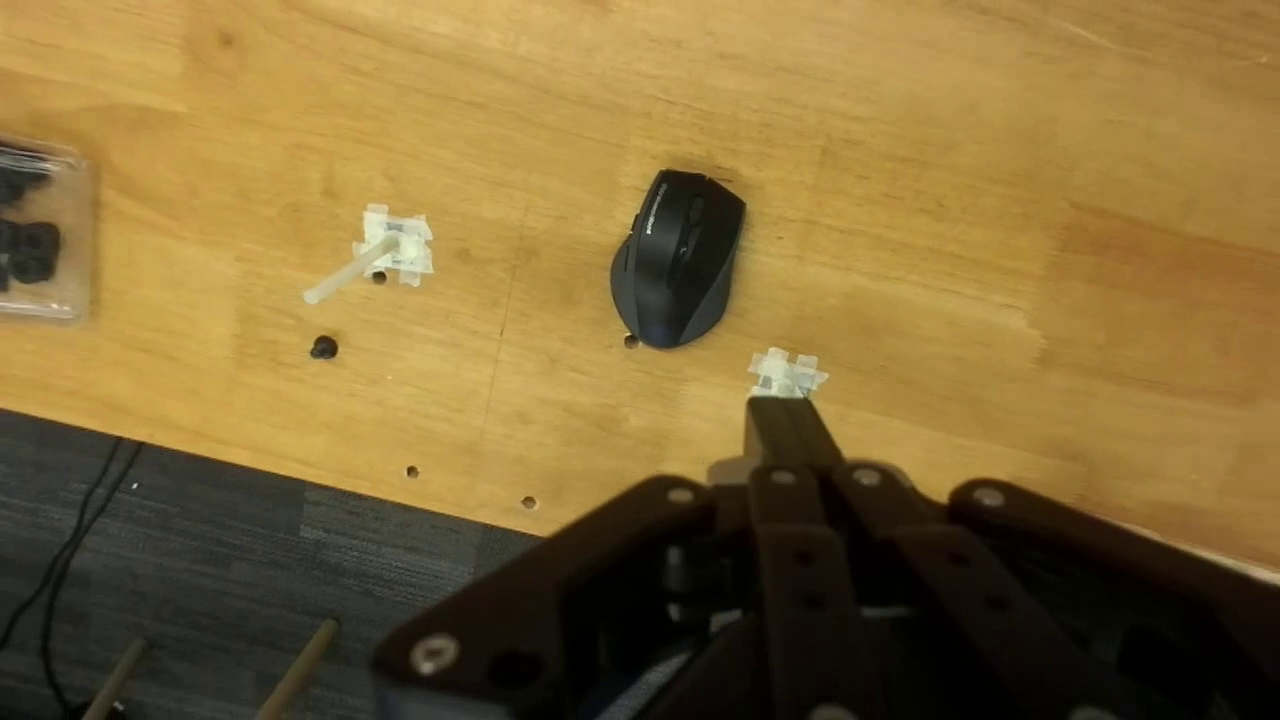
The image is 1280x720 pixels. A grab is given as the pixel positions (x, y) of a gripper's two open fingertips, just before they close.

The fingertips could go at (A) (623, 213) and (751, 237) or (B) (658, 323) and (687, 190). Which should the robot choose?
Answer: A

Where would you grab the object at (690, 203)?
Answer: [[596, 254], [748, 274]]

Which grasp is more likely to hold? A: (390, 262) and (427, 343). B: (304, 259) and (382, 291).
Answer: B

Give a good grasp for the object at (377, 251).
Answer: [[318, 261], [371, 286]]

